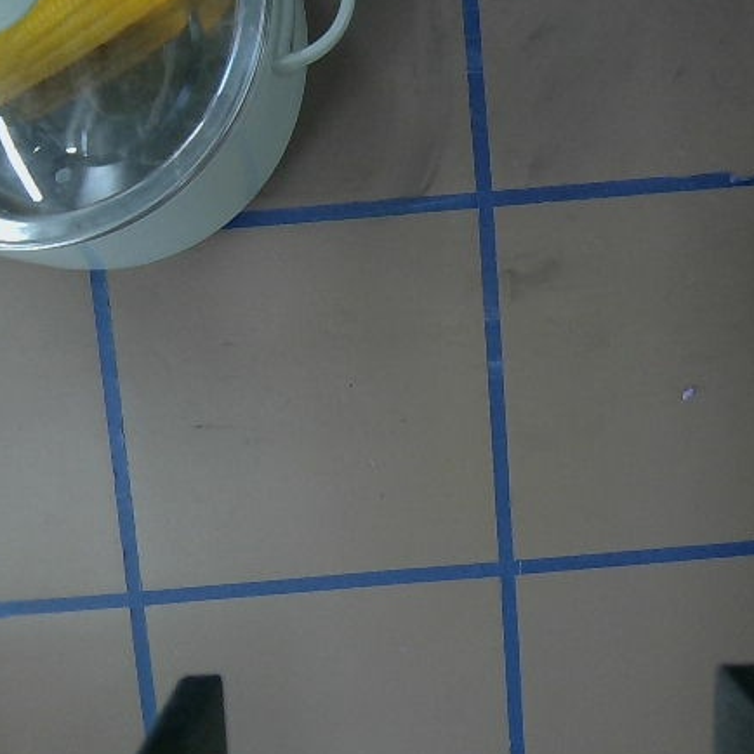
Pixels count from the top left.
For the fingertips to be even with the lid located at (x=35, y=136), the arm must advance 30.3 centimeters.
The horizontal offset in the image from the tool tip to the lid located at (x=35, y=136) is 21.8 centimeters to the left.
